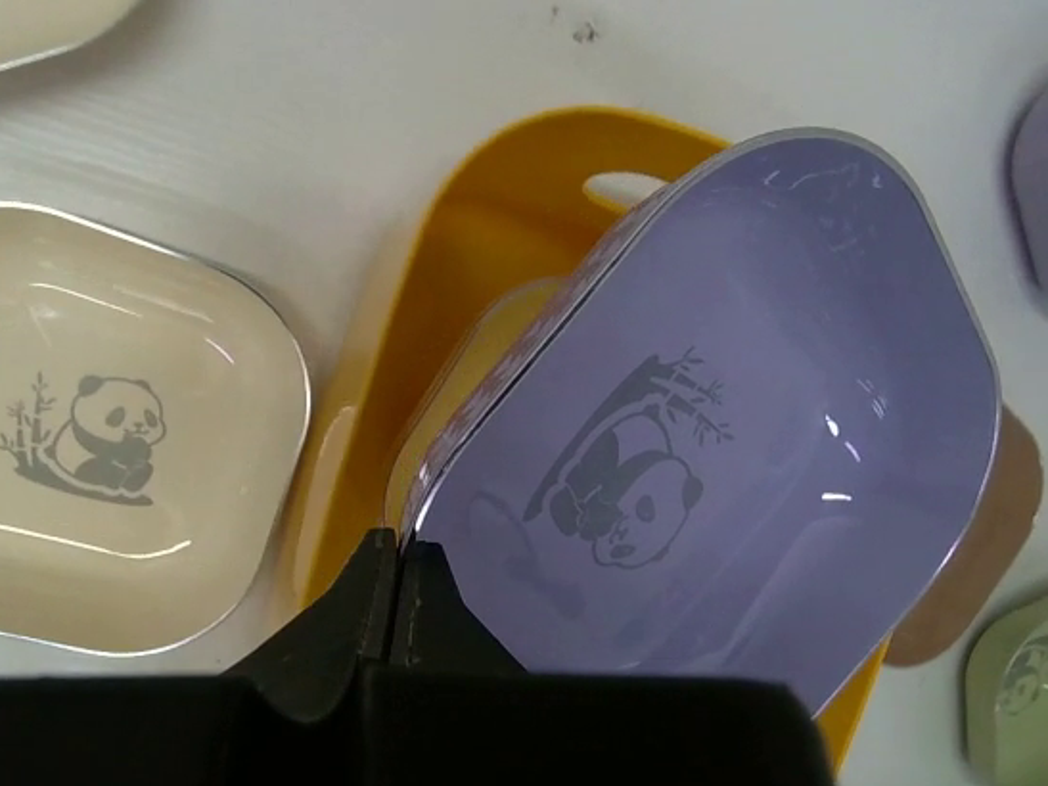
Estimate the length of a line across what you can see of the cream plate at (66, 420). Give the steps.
Actual size ≈ 14.7 cm
Edge pixels: (16, 633), (110, 230)
Apparent size = √((110 - 16)² + (633 - 230)²) = 414 px
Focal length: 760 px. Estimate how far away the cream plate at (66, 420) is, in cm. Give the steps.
Depth = focal length × actual size / apparent size = 760 × 14.7 / 414 = 27.0 cm
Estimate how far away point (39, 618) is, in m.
0.282
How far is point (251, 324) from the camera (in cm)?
27.5
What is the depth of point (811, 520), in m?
0.204
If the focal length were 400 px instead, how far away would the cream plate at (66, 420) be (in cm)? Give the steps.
Depth = focal length × actual size / apparent size = 400 × 14.7 / 414 = 14.2 cm
